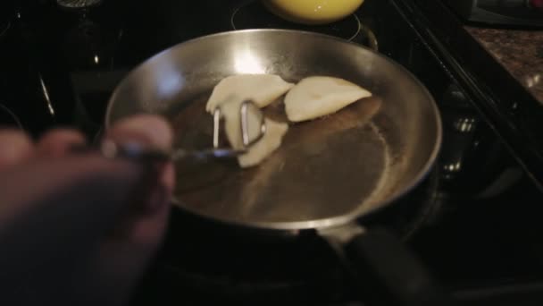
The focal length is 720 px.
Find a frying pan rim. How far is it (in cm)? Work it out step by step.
Pixel: (316, 222)
Opposite edges: (115, 90), (429, 171)
Span in the image = √((429 - 115)² + (171 - 90)²) = 324 px
Actual span ≈ 28.0 cm
Distance = focal length · actual span / span in the image = 720 · 28.0 / 324 = 62.2 cm
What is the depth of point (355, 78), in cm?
92.5
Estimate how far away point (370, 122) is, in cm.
87.1
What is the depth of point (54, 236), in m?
0.48
